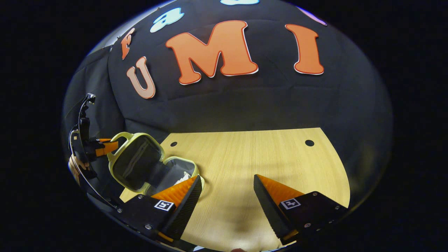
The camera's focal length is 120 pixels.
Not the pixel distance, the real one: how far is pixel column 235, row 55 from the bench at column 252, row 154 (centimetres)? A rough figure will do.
It comes to 52 cm.
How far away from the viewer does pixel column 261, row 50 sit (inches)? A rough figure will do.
Approximately 13 in.
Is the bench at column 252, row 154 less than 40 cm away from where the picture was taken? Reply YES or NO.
NO
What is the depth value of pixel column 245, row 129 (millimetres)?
Depth: 680 mm.
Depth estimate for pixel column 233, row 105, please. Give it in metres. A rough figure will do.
0.56 m, roughly.
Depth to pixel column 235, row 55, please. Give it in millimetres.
Maybe 353 mm.
